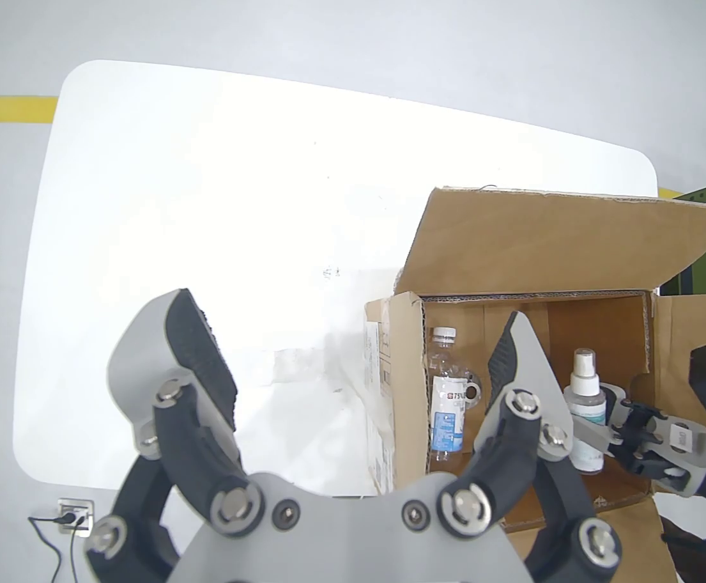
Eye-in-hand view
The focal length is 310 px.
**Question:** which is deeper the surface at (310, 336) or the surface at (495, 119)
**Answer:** surface at (495, 119)

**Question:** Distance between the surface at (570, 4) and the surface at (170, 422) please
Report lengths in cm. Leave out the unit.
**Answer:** 197.0

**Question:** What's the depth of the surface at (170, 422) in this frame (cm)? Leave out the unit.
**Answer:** 7.8

